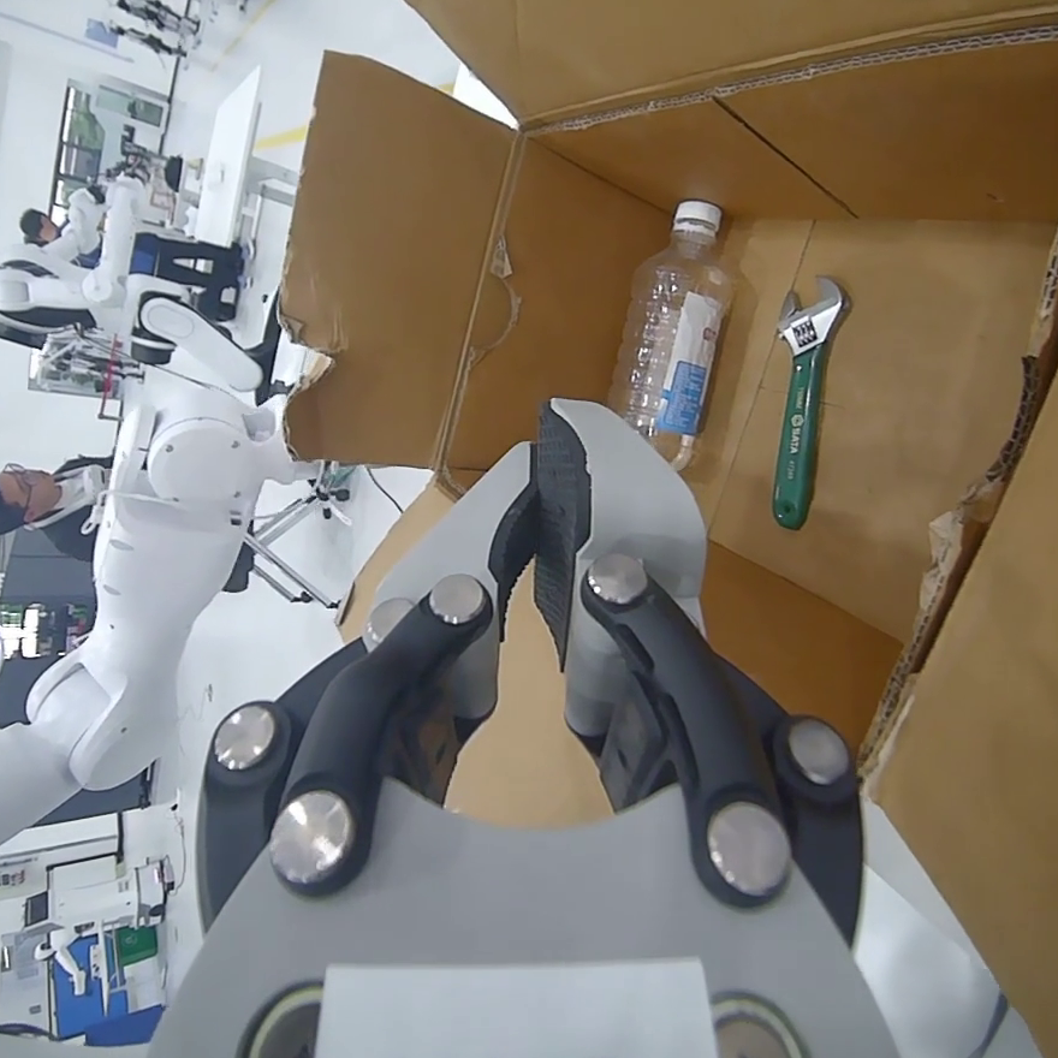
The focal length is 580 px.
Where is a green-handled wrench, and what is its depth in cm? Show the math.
Pixel: (804, 400)
Opposite edges: (775, 520), (821, 278)
Size in pixels = sqrt((821 - 775)^2 + (520 - 278)^2) = 246 px
Real size: about 15.5 cm
Depth = focal length * real size / size in pixels = 580 * 15.5 / 246 = 36.5 cm
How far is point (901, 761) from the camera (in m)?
0.165
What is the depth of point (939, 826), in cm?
15.2
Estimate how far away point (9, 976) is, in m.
4.206
